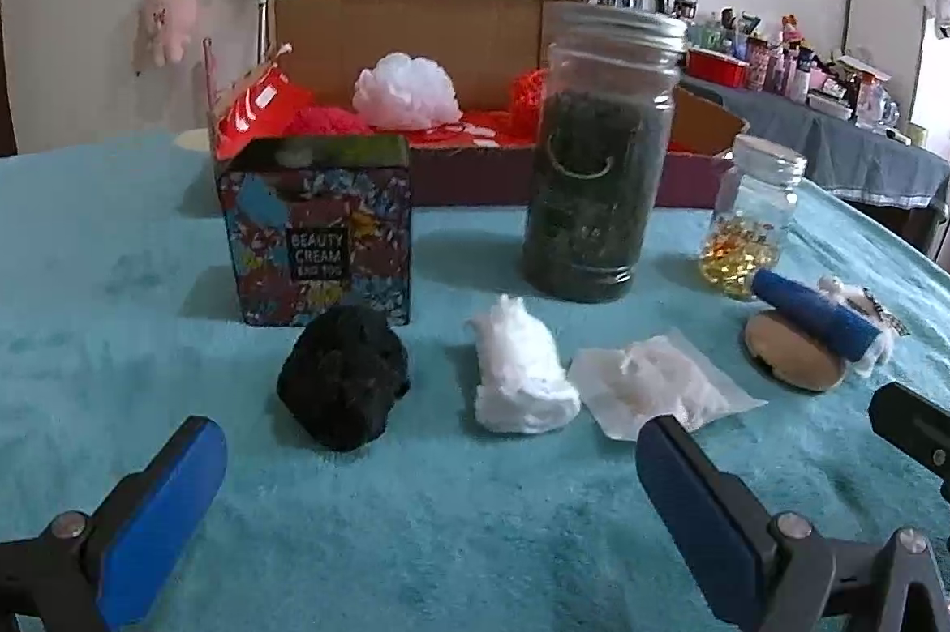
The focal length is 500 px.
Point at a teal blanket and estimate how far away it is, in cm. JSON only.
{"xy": [444, 595], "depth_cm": 10.1}
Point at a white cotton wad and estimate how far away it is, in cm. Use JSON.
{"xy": [525, 394], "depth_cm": 14.0}
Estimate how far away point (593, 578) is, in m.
0.104
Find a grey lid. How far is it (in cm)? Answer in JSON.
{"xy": [624, 24], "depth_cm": 16.0}
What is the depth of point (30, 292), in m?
0.201
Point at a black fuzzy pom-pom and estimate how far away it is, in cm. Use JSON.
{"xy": [345, 375], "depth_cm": 13.8}
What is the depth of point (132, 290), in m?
0.210
